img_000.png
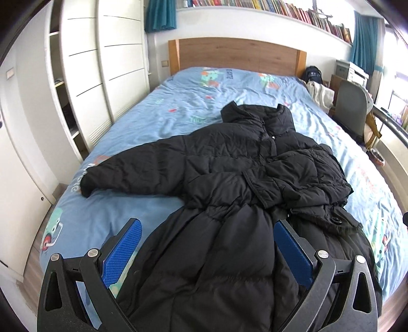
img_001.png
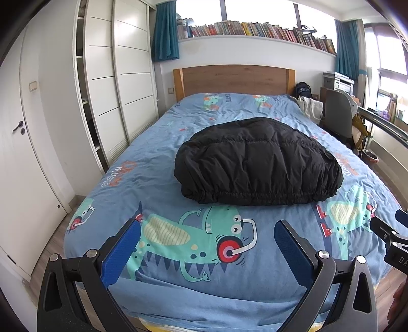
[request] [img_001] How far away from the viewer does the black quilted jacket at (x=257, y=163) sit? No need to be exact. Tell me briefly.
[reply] Looks like 379mm.
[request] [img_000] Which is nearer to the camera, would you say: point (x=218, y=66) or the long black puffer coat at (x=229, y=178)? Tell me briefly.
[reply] The long black puffer coat at (x=229, y=178), I think.
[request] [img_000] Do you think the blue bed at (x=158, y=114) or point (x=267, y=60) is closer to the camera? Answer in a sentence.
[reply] The blue bed at (x=158, y=114) is closer to the camera.
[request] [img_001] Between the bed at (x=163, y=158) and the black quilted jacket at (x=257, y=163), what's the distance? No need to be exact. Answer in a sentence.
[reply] It's about 448mm.
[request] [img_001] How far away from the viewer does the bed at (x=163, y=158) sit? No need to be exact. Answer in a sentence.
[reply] Its depth is about 687mm.
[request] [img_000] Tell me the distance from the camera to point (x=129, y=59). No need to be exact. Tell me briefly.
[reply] Maybe 1017mm.
